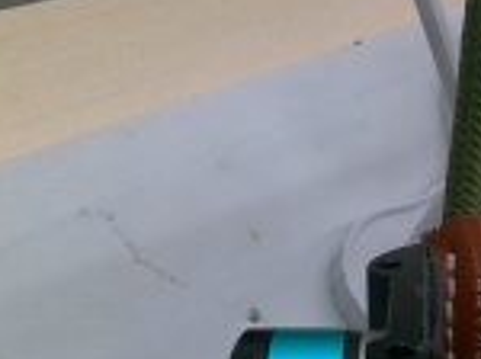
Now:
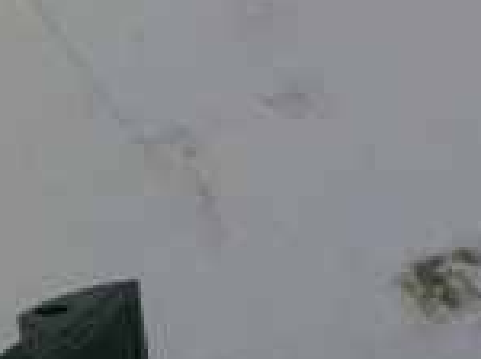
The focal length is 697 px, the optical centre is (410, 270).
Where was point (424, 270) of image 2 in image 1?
out of view
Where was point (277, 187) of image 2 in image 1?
out of view
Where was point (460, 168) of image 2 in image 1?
out of view
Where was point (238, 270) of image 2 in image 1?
out of view
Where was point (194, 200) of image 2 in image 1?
out of view
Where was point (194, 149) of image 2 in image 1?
out of view
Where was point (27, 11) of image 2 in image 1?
out of view
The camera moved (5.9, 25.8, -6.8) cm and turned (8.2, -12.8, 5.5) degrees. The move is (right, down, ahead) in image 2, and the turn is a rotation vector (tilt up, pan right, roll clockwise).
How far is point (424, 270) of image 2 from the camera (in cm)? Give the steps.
Match in image 1: out of view, so can't triangulate
Depth by eye ≈ 16.4 cm
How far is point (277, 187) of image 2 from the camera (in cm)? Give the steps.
Match in image 1: out of view, so can't triangulate
Depth by eye ≈ 17.5 cm
